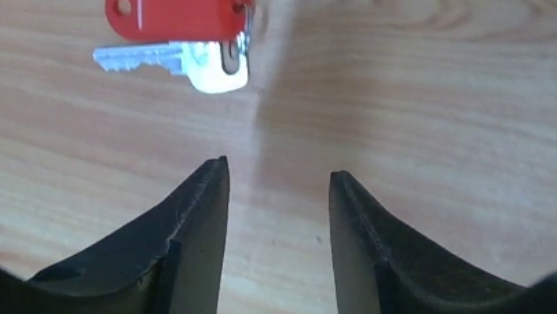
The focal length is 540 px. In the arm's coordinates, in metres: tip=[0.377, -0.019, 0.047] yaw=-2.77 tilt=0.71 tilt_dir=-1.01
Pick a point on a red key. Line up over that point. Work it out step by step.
Red key: at (151, 6)
Spot straight below the gripper: (292, 152)
Gap right in the image ≈ -0.046 m
Gap up in the image ≈ 0.047 m
Image right, in the arm's axes = (cos(yaw), sin(yaw)) = (cos(-2.77), sin(-2.77)) = (-0.932, -0.363)
Image up, in the arm's axes = (-sin(yaw), cos(yaw)) = (0.363, -0.932)
Move = gap right × image right + gap up × image up = -0.046 × (-0.932, -0.363) + 0.047 × (0.363, -0.932) = (0.060, -0.027) m
Target = tip + move = (0.377, -0.019) + (0.060, -0.027) = (0.437, -0.046) m
Length of the move = √(0.060² + (-0.027)²) = 0.066 m
Already lined up (within 0.02 m)? 0.066 ≥ 0.02, so no
